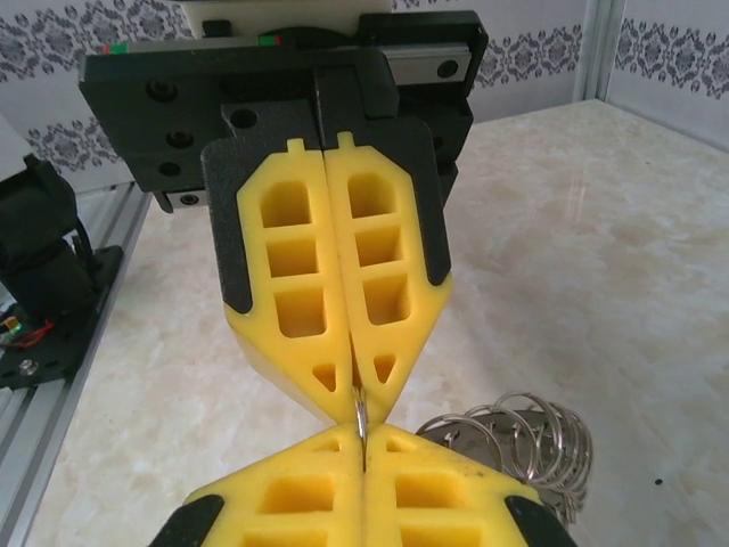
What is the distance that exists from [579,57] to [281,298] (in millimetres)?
827

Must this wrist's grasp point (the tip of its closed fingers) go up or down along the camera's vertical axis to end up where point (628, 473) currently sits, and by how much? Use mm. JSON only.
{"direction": "down", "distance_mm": 74}

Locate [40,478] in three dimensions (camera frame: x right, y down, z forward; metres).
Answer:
(-0.218, 0.134, 0.298)

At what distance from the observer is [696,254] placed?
0.388m

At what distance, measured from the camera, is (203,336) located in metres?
0.387

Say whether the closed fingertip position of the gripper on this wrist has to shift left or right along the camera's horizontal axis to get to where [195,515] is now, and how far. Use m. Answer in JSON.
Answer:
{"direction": "left", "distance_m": 0.023}

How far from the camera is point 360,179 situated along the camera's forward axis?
0.335 feet

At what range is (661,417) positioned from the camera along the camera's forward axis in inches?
10.74

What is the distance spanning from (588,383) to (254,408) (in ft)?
0.758

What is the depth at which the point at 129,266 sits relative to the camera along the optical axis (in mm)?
496

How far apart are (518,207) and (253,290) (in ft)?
1.451

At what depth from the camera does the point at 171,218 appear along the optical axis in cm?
57.4

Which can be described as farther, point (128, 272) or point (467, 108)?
point (128, 272)

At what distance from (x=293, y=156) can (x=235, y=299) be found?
0.034 m

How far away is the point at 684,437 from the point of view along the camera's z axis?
0.858 feet

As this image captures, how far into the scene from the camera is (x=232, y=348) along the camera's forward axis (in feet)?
1.216

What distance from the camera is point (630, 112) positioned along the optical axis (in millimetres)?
704

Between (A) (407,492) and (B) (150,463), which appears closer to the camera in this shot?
(A) (407,492)

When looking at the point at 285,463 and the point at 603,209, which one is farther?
the point at 603,209

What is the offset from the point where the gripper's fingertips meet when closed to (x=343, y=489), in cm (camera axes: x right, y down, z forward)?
(-0.4, -0.4, -2.7)

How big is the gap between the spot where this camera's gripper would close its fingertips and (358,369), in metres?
0.016

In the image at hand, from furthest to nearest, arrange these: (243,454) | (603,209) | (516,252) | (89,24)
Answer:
(89,24) > (603,209) > (516,252) > (243,454)

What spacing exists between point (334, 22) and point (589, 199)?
1.438 ft

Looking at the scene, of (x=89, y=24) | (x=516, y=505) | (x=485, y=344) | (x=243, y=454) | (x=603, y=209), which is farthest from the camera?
(x=89, y=24)

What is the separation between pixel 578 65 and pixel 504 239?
48.8 cm

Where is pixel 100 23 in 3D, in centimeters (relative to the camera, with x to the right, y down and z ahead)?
(-34.1, -32.9, 57.2)

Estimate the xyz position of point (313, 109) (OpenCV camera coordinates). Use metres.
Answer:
(-0.012, -0.040, 0.107)
